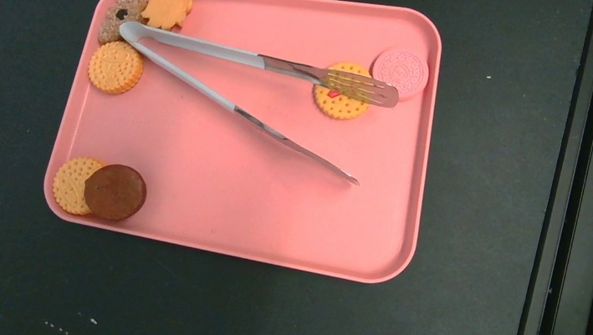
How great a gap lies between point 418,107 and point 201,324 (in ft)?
0.795

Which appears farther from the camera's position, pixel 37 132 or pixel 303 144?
pixel 37 132

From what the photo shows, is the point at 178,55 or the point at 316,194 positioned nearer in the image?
the point at 316,194

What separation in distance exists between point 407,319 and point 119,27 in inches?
13.54

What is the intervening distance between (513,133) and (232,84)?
232mm

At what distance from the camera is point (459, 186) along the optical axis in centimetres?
27.8

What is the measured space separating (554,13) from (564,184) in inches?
5.59

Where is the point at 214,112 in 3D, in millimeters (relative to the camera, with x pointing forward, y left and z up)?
(312, 70, 47)

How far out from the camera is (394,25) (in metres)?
0.303

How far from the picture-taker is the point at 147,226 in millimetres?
303

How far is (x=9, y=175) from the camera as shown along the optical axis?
33.0 cm

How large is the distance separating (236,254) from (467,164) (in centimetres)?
19.3

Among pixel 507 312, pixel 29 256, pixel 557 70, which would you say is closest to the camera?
pixel 507 312

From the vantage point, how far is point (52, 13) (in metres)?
0.352

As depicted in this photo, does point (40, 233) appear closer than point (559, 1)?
No

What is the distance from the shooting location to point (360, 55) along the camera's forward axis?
30.2 centimetres

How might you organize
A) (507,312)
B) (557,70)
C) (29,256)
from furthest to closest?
(29,256) > (557,70) > (507,312)

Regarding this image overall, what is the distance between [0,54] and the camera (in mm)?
353

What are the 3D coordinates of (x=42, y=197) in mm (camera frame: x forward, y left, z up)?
(323, 222, -26)

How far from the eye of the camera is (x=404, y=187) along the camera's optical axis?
281 millimetres

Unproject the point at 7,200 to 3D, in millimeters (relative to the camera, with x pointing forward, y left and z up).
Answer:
(327, 255, -29)

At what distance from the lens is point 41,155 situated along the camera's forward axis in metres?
0.329

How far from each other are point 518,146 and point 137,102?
0.319 metres
